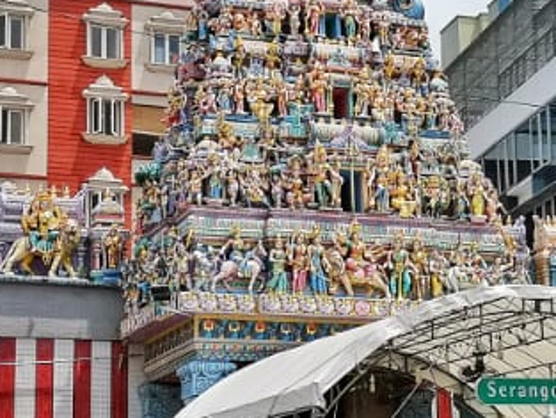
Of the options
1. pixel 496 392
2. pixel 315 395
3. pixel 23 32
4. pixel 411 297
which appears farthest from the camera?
pixel 23 32

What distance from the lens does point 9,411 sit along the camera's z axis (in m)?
34.2

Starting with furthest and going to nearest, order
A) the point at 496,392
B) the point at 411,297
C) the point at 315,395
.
the point at 411,297
the point at 315,395
the point at 496,392

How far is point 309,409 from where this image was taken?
75.3ft

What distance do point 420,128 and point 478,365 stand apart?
11.4m

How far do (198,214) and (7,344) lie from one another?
5612mm

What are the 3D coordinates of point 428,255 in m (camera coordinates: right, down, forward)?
(3.26, 1.00, 33.83)

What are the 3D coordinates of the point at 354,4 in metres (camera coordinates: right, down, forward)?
(1.75, -4.68, 36.10)

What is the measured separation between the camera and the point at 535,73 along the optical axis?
6011 cm

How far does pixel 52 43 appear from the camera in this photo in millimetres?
48550

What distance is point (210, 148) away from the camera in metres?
33.1

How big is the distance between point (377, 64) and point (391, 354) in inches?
390

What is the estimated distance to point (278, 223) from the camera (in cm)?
3298

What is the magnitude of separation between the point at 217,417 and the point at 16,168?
2351cm

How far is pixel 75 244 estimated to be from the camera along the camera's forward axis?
35.7 metres

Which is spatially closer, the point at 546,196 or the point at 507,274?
the point at 507,274

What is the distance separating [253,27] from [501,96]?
3006 cm

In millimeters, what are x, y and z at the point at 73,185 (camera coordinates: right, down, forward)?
(-6247, -704, 47976)

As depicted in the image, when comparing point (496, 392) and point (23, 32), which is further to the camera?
point (23, 32)

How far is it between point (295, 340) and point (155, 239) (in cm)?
389

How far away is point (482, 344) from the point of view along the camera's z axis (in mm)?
27568

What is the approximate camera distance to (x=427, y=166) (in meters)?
34.9

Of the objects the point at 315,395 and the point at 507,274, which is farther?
the point at 507,274
